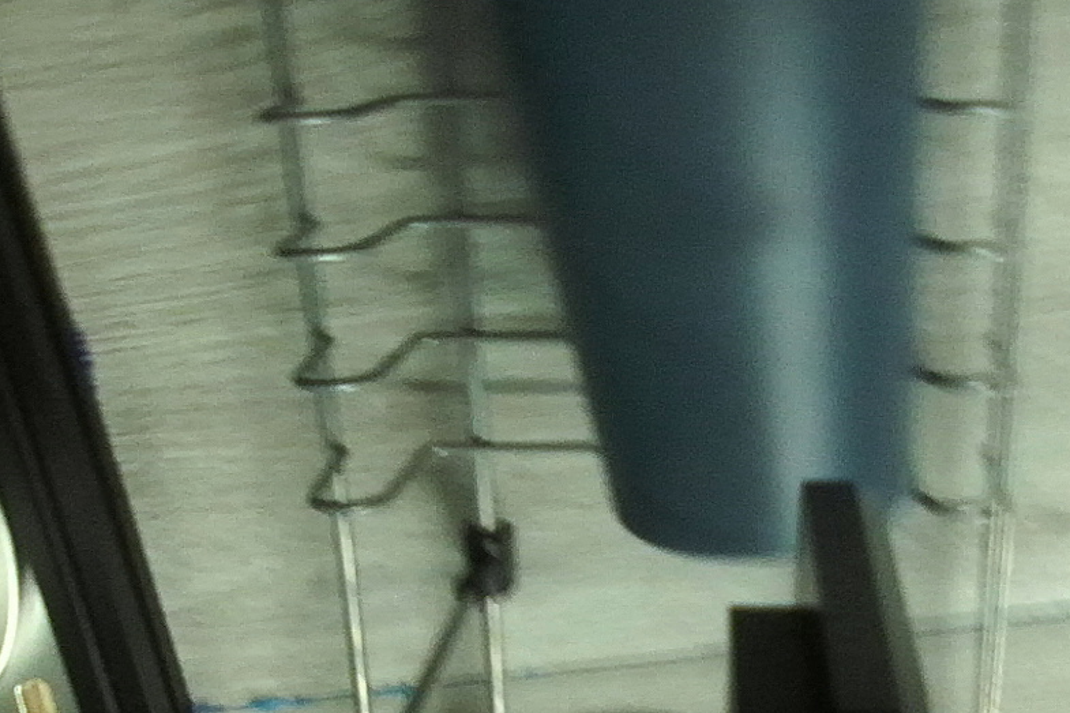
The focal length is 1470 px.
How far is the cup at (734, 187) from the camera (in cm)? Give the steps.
Real size ~ 6.8 cm
Edges: (536, 187), (915, 187)
Apparent size = 915 - 536 = 379 px
Depth = focal length * real size / apparent size = 1470 * 6.8 / 379 = 26.4 cm
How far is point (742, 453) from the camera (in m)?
0.273
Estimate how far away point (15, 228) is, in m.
0.342
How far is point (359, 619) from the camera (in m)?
0.360
